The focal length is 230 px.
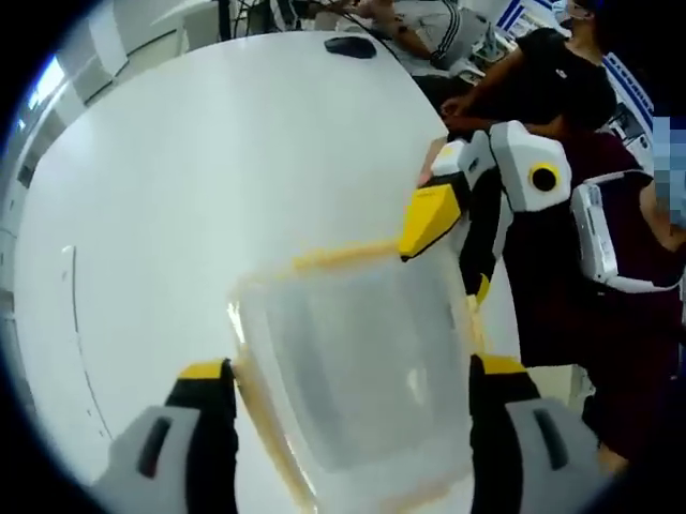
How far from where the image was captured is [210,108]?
0.690 feet

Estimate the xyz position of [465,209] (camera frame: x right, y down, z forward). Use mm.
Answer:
(69, -27, 117)

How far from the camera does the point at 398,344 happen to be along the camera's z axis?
0.596ft

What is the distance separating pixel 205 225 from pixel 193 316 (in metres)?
0.083

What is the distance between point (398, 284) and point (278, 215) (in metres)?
0.123

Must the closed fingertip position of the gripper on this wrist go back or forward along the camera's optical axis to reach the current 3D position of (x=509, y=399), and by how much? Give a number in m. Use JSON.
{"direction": "back", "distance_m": 0.073}

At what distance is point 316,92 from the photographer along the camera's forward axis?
242 millimetres

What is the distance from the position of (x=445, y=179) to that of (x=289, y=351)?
16.7cm

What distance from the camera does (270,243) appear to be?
0.185 m

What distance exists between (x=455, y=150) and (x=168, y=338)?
27.4 cm

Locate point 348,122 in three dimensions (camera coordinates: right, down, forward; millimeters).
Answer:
(1, -157, 234)

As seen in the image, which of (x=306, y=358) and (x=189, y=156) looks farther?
(x=189, y=156)

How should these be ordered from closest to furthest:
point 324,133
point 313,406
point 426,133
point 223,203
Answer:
point 313,406 < point 223,203 < point 324,133 < point 426,133

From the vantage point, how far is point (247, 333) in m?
0.163

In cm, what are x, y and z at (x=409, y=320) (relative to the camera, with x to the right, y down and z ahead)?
(5.5, 5.8, 18.9)

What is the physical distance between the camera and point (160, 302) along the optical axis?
0.152 meters

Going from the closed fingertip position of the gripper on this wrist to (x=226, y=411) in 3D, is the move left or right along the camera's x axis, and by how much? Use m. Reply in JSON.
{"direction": "left", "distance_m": 0.044}

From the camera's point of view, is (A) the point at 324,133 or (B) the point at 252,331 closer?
(B) the point at 252,331

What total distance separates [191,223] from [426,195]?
0.201 metres

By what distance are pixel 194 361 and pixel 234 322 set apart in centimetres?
5.7

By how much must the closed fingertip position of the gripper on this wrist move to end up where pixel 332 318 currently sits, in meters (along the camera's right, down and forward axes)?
(-0.010, 0.001, 0.054)

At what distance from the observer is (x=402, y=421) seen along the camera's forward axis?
0.163 m

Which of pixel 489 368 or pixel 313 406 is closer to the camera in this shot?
pixel 489 368

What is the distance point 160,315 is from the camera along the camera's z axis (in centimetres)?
15.0

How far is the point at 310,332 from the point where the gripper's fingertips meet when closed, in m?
0.057

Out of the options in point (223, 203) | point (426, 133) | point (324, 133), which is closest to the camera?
point (223, 203)

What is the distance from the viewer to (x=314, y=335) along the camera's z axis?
0.173 m
